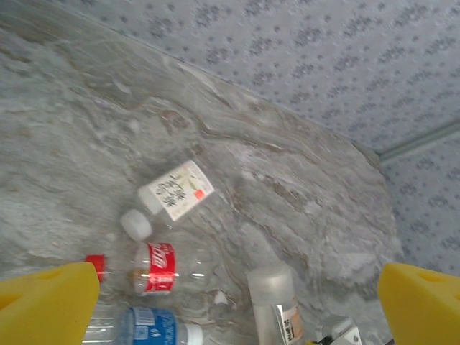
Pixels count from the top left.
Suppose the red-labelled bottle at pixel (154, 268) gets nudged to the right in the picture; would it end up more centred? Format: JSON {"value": "yes"}
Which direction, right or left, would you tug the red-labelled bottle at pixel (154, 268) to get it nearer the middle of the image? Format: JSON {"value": "right"}
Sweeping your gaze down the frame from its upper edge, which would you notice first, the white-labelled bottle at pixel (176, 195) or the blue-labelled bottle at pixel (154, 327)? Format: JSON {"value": "the white-labelled bottle"}
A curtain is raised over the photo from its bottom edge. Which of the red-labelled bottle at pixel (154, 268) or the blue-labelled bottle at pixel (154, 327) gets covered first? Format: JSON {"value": "the blue-labelled bottle"}
